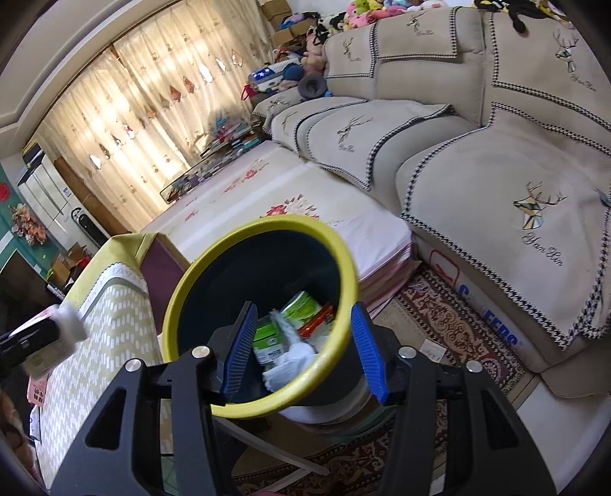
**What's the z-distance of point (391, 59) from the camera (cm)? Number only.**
94

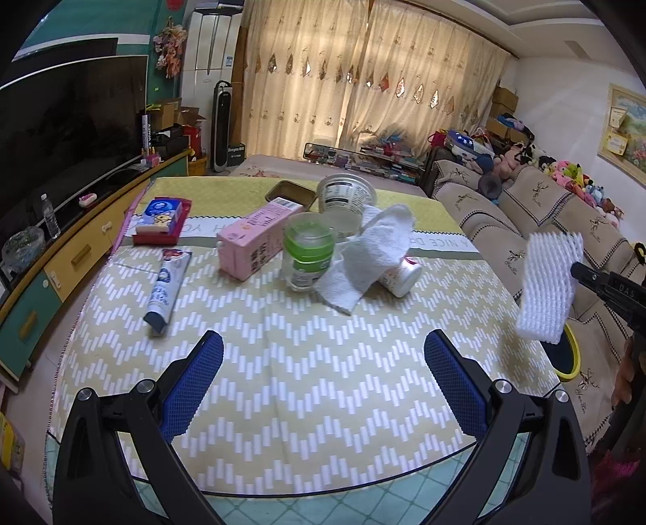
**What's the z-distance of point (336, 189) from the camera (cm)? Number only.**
34

